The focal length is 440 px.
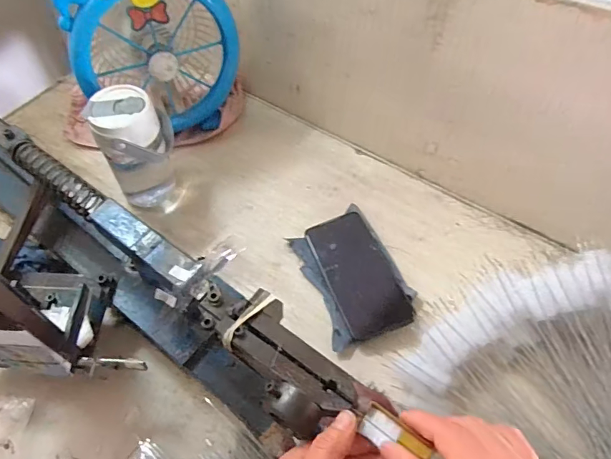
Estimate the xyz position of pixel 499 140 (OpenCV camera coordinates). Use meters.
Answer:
(0.224, -0.104, 0.557)

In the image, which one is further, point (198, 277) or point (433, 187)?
point (433, 187)

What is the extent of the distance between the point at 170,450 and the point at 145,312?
14.5 centimetres

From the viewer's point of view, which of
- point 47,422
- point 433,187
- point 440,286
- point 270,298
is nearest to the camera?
point 270,298

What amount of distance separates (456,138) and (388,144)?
3.94 inches

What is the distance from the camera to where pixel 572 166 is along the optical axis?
1.735 feet

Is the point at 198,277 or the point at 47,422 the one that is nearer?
the point at 198,277

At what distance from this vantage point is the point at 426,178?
0.652 metres

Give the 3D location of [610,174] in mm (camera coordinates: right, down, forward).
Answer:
(314, -57, 510)

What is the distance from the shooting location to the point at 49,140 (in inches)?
26.86

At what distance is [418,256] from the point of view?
58.0cm

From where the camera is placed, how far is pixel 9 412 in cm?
44.6

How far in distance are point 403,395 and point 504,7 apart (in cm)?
39.8

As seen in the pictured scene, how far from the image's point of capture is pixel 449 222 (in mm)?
617

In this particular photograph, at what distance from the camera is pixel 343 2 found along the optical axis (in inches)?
21.58

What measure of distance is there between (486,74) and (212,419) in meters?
0.479

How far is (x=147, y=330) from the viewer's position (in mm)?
457

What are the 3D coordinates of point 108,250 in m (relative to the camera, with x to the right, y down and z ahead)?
(-0.244, 0.027, 0.507)

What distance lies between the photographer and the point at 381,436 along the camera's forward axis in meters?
0.314

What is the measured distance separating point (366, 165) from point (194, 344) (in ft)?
1.202

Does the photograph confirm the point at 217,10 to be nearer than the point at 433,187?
Yes

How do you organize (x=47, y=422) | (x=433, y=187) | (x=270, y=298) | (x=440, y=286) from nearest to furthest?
(x=270, y=298), (x=47, y=422), (x=440, y=286), (x=433, y=187)

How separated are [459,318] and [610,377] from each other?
142 mm
